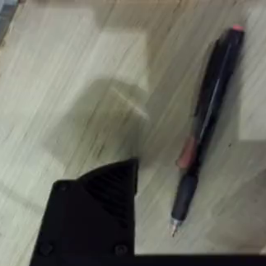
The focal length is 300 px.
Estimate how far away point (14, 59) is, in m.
0.182
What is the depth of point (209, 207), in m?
0.219
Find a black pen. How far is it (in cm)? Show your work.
Pixel: (206, 133)
Edge pixels: (170, 219), (235, 25)
Size in the image = sqrt((235 - 170)^2 + (219 - 25)^2) = 205 px
Real size ≈ 13.1 cm
Depth = focal length * real size / size in the image = 300 * 13.1 / 205 = 19.2 cm
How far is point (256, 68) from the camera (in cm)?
18.6
